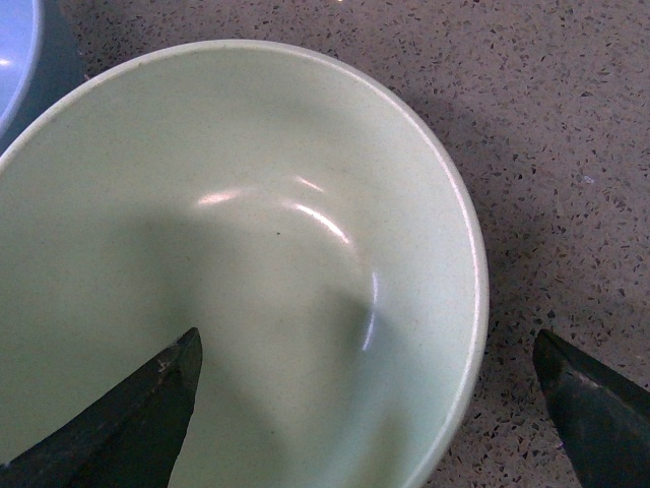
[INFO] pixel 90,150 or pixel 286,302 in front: pixel 90,150
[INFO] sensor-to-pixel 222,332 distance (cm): 14.7
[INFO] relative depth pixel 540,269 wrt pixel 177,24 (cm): -4.3
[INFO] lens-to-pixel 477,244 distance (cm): 9.0
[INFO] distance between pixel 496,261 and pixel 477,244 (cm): 6.5
